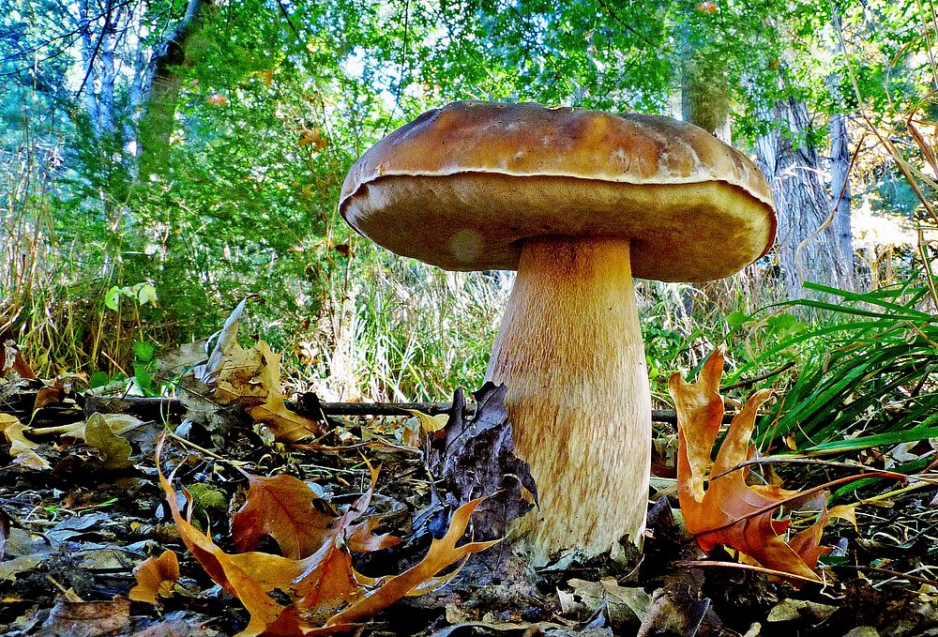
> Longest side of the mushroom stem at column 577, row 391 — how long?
0.116 meters
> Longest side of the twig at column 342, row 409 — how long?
0.304 meters
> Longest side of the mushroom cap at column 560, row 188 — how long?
0.135 meters
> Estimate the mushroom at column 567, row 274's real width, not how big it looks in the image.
0.160 meters
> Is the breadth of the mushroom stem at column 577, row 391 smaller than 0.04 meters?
No
